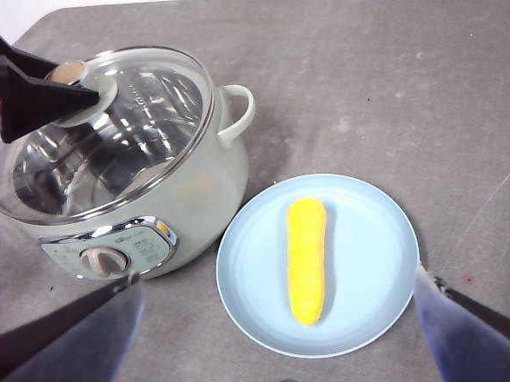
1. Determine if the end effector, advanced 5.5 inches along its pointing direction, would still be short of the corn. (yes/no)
Yes.
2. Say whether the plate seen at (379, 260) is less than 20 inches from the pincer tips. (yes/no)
Yes.
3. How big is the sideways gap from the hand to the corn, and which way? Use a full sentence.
The side-to-side move that centers the gripper on the corn is 1.0 inches right.
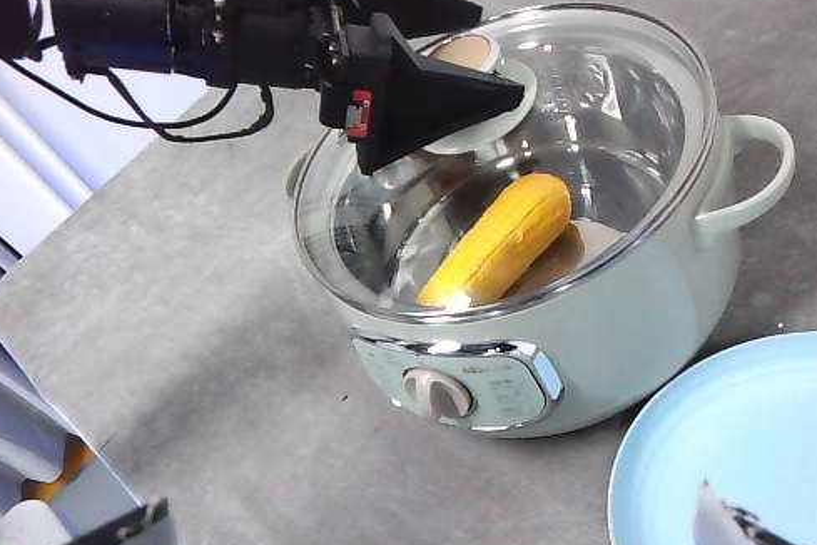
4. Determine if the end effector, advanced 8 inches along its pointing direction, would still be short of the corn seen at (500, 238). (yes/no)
Yes.
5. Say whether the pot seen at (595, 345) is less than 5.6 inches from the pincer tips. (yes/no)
No.
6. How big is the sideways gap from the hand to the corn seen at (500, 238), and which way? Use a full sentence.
The side-to-side move that centers the gripper on the corn seen at (500, 238) is 1.4 inches right.
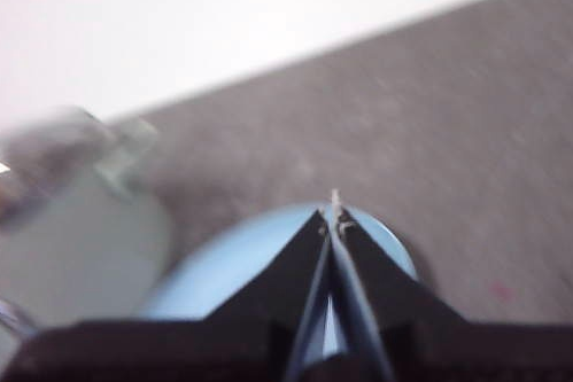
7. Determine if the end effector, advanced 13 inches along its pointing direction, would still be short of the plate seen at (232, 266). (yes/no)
No.
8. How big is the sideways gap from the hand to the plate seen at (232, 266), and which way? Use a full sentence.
The side-to-side move that centers the gripper on the plate seen at (232, 266) is 3.0 inches left.
